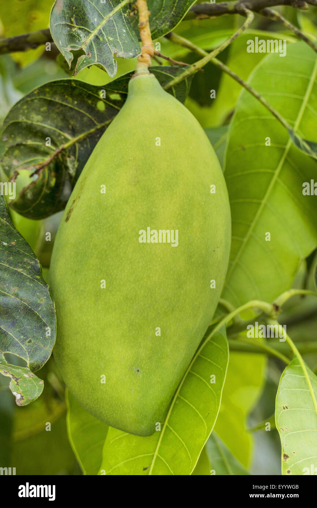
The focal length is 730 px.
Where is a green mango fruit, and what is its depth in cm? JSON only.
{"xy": [134, 273], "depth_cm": 27.0}
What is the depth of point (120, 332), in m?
0.27
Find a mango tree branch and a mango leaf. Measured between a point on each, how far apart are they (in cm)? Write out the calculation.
Mango tree branch: at (223, 68), depth ≈ 33.6 cm
Mango leaf: at (177, 421), depth ≈ 31.1 cm
Difference in the image plane ≈ 15.8 cm
Depth difference = 33.6 − 31.1 = 2.5 cm
Distance = √(difference in the image plane² + depth difference²) = √(15.8² + 2.5²) = 16.0 cm
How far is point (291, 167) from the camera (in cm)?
36.6
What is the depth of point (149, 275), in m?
0.27
